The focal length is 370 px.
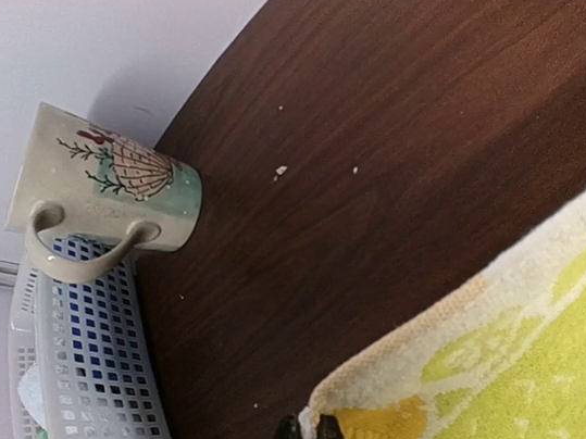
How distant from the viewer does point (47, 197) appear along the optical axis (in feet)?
0.615

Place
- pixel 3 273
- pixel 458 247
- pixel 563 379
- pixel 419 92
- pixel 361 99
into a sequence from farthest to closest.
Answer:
pixel 3 273 > pixel 361 99 > pixel 419 92 > pixel 458 247 > pixel 563 379

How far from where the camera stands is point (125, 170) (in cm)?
22.9

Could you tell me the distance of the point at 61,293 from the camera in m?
0.227

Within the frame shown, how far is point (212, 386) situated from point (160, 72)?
0.281 metres

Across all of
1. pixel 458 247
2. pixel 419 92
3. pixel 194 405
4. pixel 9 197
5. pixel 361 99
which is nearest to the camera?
pixel 458 247

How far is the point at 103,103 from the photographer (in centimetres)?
31.9

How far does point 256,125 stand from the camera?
0.834ft

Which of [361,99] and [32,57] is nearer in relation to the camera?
[361,99]

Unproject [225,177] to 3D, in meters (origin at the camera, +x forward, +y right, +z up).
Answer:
(0.264, -0.049, 0.031)

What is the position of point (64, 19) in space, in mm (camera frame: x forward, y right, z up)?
(242, -196, 175)

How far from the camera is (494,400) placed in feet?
0.351

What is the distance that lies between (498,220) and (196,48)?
29.9cm

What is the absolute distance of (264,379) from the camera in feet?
0.636

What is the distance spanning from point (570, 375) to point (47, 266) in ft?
0.809

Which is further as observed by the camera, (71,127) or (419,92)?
(71,127)

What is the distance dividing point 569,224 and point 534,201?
1.8 centimetres

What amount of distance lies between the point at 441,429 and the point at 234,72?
29.6cm

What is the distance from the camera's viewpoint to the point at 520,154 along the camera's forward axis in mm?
130

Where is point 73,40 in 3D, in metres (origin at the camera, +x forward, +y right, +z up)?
(0.260, -0.194, 0.161)

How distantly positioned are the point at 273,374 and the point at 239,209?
110mm

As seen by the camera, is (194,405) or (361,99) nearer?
(361,99)

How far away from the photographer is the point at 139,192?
23.7cm
